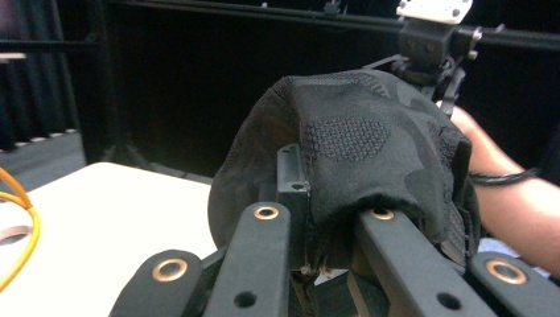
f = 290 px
More than 4 cm between the camera and the cap at (369, 132)?
Answer: Yes
Is distance camera to pixel (202, 24) smaller than 59 cm?
Answer: No
Is pixel (308, 263) set back farther from the camera than pixel (267, 103)?
Answer: No
Find the depth of pixel (205, 94). Round it.
Answer: 113 cm
How far does the camera sit from pixel (456, 61)? Round it.
Answer: 25 cm
distance camera pixel (186, 201)
Round it.
Answer: 53 cm
What's the distance between the cap at (369, 132) and pixel (202, 24)? Round it.
Answer: 108 cm
does pixel (122, 95) sit further than 60 cm away from the lens
Answer: Yes
